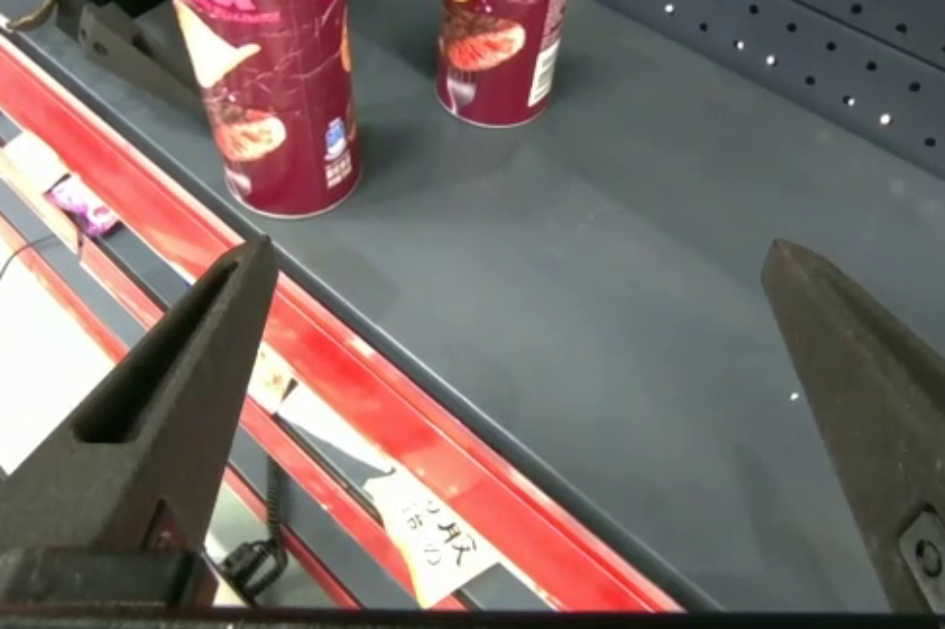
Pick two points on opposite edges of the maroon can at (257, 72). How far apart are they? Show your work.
Actual span: about 5.7 cm
Edges: (196, 76), (349, 67)
Span in the image = sqrt((349 - 196)^2 + (76 - 67)^2) = 153 px
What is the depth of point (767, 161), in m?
0.344
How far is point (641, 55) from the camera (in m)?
0.387
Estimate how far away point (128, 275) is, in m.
0.761
